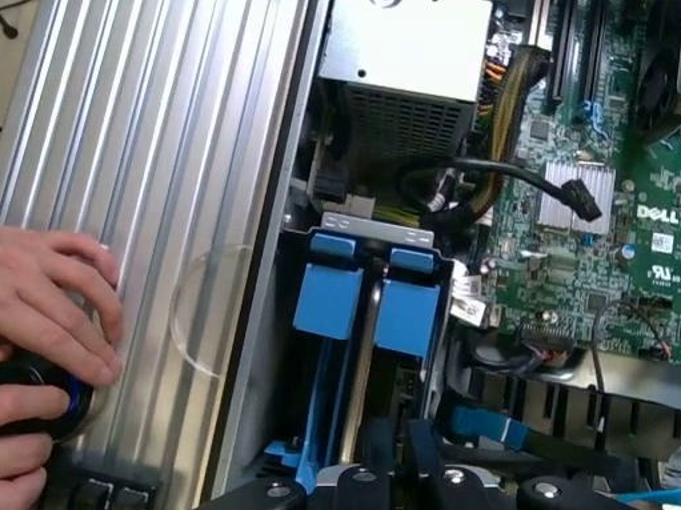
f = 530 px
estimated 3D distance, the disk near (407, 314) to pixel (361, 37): 4.4in
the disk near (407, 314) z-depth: 8.0in
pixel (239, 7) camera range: 15.7in
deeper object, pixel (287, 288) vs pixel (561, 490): Pixel (287, 288)
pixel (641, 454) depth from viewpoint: 9.8in
